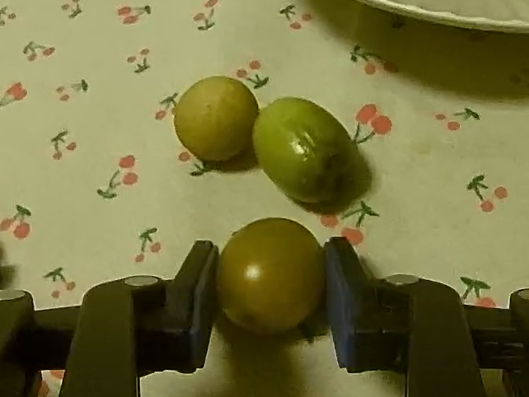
Which way, right or left, should the view swing so the shot moves off the green fruit located at (303,149) and onto the yellow fruit located at (217,119)?
Left.
To make 'the yellow fruit located at (217,119) is ___ the camera than the brownish-green fruit located at (270,275)' true, which would you put in the blank, farther from or closer to?
Farther from.
To switch this shot from landscape to portrait, suppose you rotate it a quarter turn to the right, clockwise. Would the yellow fruit located at (217,119) then sit below or above the green fruit located at (303,149)?
Above.
Would the yellow fruit located at (217,119) take up less of the picture if it were relocated to the brownish-green fruit located at (270,275)'s position?
No.
